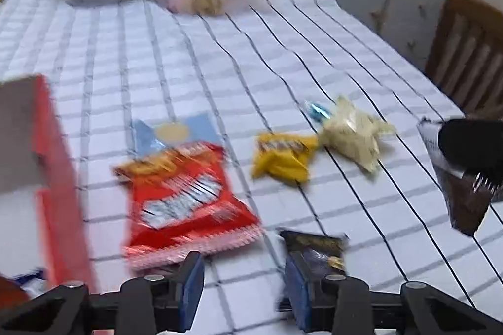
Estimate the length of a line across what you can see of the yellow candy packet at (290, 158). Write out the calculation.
True size ≈ 5.3 cm
Endpoints: (254, 153), (311, 161)
Apparent size = √((311 - 254)² + (161 - 153)²) = 58 px
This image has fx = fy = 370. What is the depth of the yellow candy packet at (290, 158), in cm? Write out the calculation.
Distance from the camera = focal length · true size / apparent size = 370 · 5.3 / 58 = 33.8 cm
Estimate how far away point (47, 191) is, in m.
0.176
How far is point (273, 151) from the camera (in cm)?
32.3
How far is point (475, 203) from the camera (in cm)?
12.7
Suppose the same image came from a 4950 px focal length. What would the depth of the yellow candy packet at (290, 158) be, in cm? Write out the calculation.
Distance from the camera = focal length · true size / apparent size = 4950 · 5.3 / 58 = 452.3 cm
